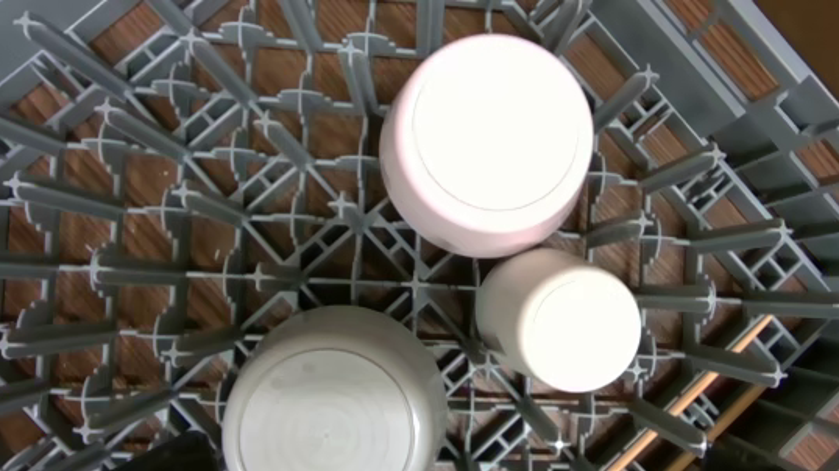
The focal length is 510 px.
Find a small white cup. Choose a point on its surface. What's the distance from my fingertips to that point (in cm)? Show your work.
Where the fingertips would meet: pixel (454, 461), depth ≈ 9.5 cm
Small white cup: pixel (557, 309), depth ≈ 22.3 cm
Ahead = object depth − fingertip depth = 22.3 − 9.5 = 12.8 cm
Right of the fingertips ≈ 4.4 cm
Down from the fingertips ≈ -2.2 cm
Total distance = √(ahead² + right² + down²) = √(12.8² + 4.4² + (-2.2)²) = 13.7 cm
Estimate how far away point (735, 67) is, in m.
0.286
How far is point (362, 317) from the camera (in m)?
0.267
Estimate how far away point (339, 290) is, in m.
0.314
